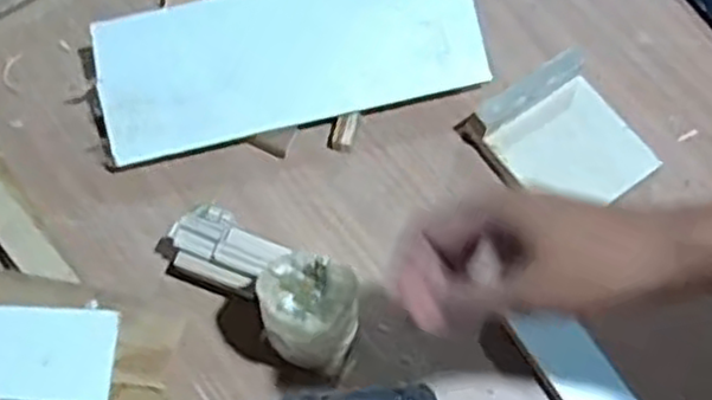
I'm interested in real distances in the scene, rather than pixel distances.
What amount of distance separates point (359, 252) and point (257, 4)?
0.720 feet

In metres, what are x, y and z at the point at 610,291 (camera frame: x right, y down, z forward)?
(0.118, 0.043, 0.388)

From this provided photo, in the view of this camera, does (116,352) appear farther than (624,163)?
No

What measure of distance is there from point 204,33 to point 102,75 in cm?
8.7

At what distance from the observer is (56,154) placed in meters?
0.687

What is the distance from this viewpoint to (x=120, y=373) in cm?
59.6

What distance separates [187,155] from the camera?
0.684 meters

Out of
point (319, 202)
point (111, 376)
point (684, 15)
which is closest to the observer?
point (111, 376)

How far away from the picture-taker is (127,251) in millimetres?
658

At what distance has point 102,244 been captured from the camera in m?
0.658

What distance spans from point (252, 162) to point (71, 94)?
6.53 inches

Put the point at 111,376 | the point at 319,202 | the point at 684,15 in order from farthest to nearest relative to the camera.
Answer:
the point at 684,15 > the point at 319,202 > the point at 111,376

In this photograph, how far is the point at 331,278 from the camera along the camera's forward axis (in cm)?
53.4

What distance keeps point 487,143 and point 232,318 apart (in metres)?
0.243

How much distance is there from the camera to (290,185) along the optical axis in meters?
0.679

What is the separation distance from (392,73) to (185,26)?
17.3cm

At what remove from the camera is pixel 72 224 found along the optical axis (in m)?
0.663

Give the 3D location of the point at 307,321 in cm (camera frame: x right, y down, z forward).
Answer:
(-3.0, 7.6, 52.8)

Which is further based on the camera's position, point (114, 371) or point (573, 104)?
point (573, 104)

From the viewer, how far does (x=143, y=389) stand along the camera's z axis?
0.598 m

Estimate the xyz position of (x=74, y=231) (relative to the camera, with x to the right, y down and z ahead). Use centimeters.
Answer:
(-21.9, 2.4, 66.0)

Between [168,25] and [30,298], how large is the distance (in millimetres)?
238

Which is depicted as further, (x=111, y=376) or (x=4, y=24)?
(x=4, y=24)
